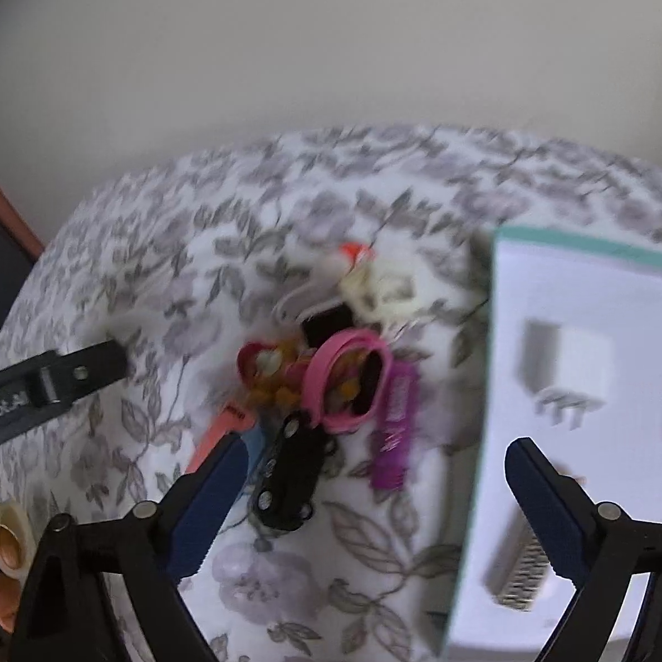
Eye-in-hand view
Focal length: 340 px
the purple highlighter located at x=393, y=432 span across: 2.1 centimeters
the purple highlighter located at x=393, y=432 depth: 19.3 centimeters
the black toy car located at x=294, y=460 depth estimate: 17.8 centimeters
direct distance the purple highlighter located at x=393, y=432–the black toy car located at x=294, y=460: 5.9 centimeters
